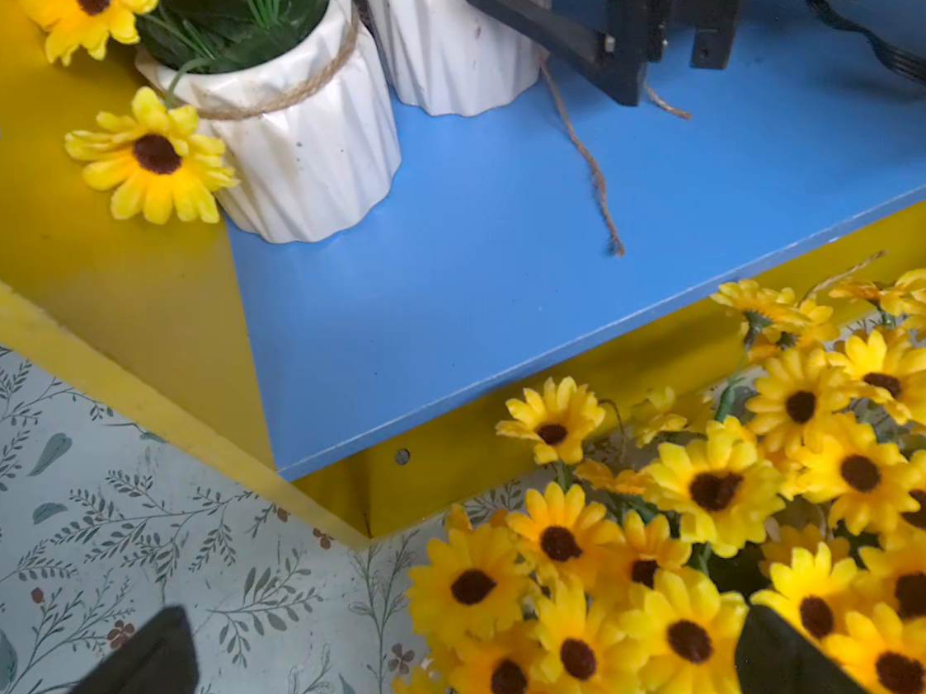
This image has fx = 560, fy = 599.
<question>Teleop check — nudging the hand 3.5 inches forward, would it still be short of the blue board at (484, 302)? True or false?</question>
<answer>True.</answer>
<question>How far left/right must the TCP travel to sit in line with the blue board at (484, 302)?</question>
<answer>0.4 inches right.</answer>
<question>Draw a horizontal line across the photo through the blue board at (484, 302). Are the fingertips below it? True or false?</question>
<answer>True.</answer>
